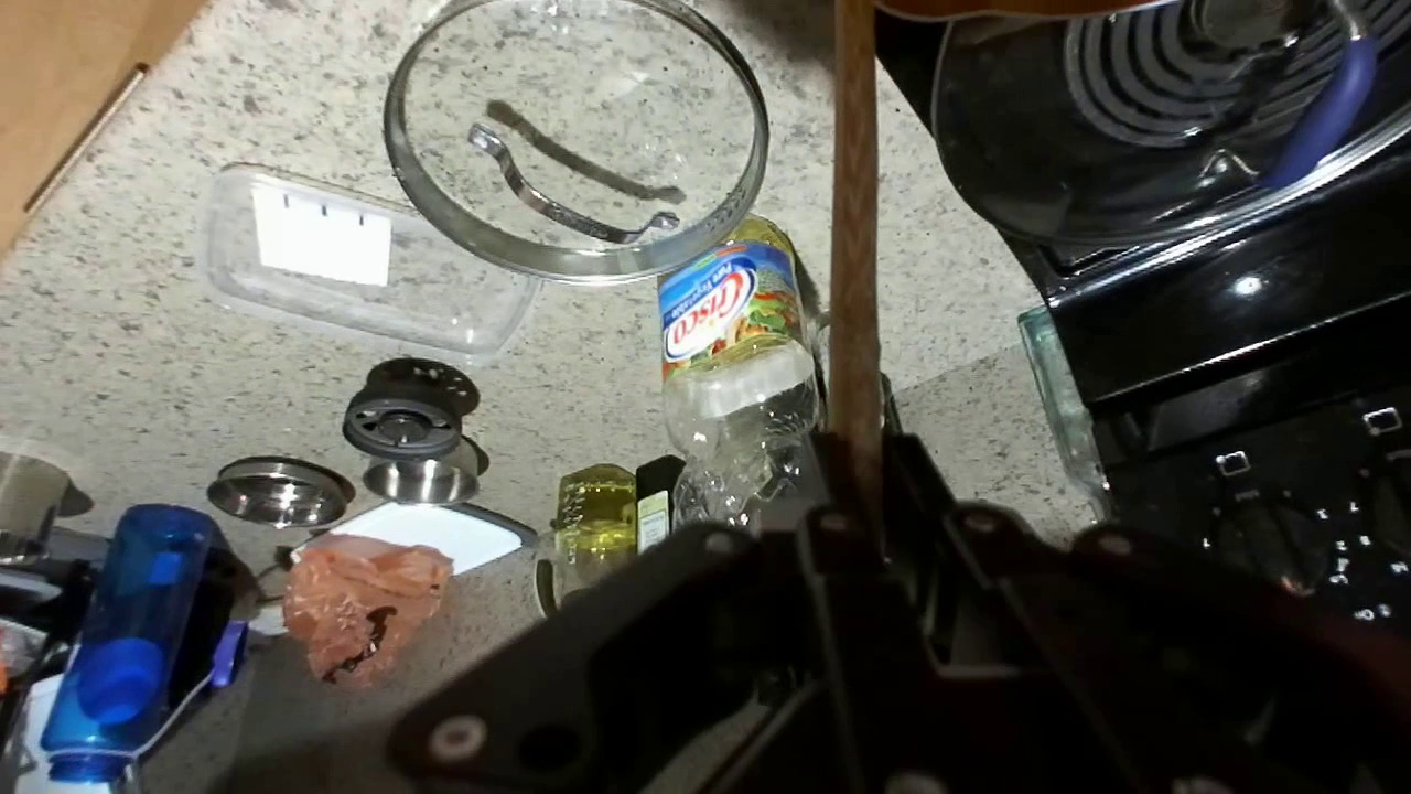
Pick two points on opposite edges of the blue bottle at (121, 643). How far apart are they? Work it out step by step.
True span: about 10.1 cm
Edge pixels: (81, 630), (173, 662)
Span in pixels = sqrt((173 - 81)^2 + (662 - 630)^2) = 97 px
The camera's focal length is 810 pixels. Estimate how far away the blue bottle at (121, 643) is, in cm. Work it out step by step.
Distance = focal length * true span / span in pixels = 810 * 10.1 / 97 = 84.3 cm
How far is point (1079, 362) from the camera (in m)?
0.57
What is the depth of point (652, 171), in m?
0.53
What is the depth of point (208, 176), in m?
0.52
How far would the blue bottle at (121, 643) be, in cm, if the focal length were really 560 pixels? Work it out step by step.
Distance = focal length * true span / span in pixels = 560 * 10.1 / 97 = 58.3 cm
